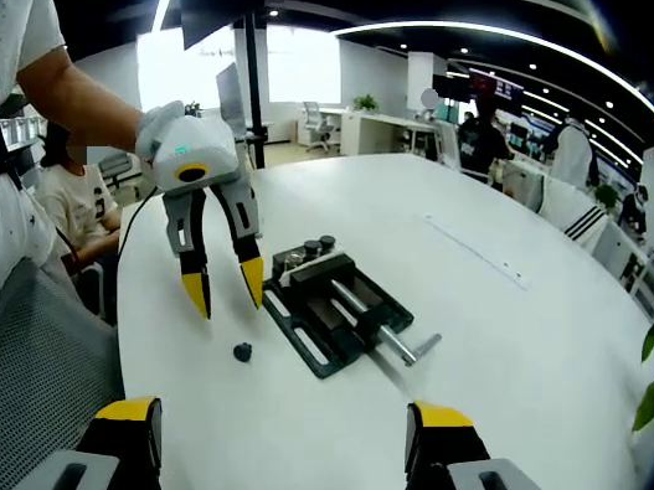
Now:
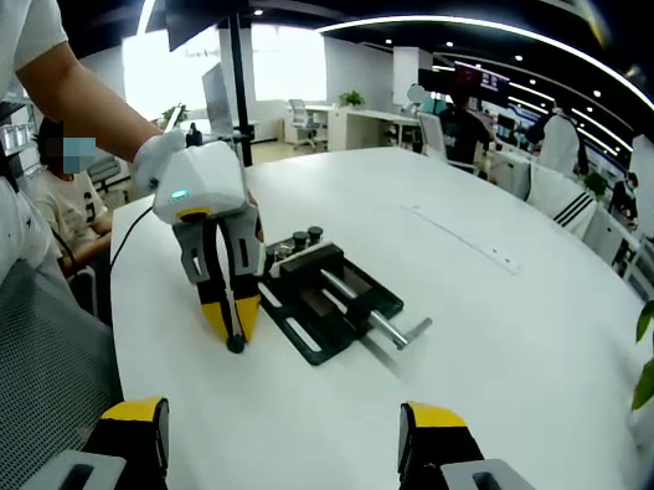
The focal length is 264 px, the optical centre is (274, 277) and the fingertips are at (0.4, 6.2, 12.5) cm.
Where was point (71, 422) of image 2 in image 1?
[74, 423]
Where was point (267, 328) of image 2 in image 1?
[274, 335]
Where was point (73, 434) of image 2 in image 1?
[76, 435]
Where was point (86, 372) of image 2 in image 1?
[90, 374]
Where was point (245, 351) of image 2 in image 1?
[251, 360]
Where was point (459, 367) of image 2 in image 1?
[467, 385]
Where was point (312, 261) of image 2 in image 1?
[322, 271]
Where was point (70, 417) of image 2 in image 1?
[73, 418]
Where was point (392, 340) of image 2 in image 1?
[401, 356]
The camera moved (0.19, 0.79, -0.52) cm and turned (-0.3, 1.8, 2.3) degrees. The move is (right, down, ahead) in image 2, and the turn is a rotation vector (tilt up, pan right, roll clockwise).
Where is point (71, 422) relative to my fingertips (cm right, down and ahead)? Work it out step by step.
Match in image 1: (74, 423)
Lens distortion: too large to triangulate
Estimated depth ≈ 15.3 cm
Right of the camera ≈ -17.8 cm
Down from the camera ≈ 12.7 cm
Offset = (right, down, depth) - fingertips = (-17.8, 12.7, 15.3) - (0.4, 6.2, 12.5) = (-18.2, 6.5, 2.8) cm
Between the fingers? no
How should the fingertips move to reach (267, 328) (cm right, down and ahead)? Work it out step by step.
Match in image 1: (274, 335)
Lens distortion: small
Without the rotation = (274, 335) rotated by (0.3, -1.8, -2.3) degrees = (268, 334)
Disparity in y = 334 - 328 = 6 px, too small to triangulate
Estimated depth ≈ 28.1 cm
Right of the camera = (x - centre x) * depth / focal length = (267 - 274) * 28.1 / 264 = -0.7 cm
Down from the camera = (y - centre y) * depth / focal length = (328 - 277) * 28.1 / 264 = 5.4 cm
Offset = (right, down, depth) - fingertips = (-0.7, 5.4, 28.1) - (0.4, 6.2, 12.5) = (-1.1, -0.8, 15.6) cm
Between the fingers? no
